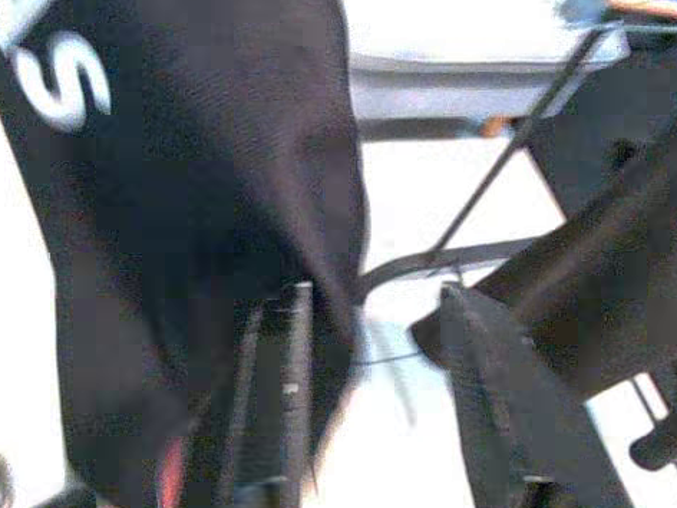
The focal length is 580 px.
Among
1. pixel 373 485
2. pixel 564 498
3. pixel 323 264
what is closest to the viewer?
pixel 564 498

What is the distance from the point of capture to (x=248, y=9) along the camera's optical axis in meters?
0.107

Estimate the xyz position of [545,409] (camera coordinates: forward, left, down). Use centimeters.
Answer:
(7.9, -2.8, 2.1)

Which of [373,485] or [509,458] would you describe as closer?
[509,458]

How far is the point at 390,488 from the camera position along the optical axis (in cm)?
83.1

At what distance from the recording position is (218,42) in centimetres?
10.3

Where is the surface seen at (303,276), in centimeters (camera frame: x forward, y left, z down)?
(10.5, 0.7, 0.4)

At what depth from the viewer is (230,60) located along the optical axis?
0.102 m

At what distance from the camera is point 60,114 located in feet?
0.430

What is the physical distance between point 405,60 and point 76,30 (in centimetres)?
86.1

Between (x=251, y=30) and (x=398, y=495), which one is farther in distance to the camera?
(x=398, y=495)

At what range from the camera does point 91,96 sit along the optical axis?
4.74 inches

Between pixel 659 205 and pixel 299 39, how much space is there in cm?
42.3

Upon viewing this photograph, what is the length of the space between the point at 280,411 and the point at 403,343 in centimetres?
86.7

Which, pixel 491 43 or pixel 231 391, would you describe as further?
pixel 491 43

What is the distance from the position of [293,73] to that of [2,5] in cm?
7.7

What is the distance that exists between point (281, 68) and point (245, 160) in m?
0.021

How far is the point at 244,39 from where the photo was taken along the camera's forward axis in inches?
4.12

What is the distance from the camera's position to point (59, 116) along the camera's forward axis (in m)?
0.132

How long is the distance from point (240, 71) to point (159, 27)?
0.68 inches

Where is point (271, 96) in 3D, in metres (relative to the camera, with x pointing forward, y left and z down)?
(0.104, 0.013, -0.029)

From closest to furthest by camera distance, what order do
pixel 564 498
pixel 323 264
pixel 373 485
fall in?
pixel 564 498 → pixel 323 264 → pixel 373 485

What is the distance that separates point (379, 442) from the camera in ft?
2.811
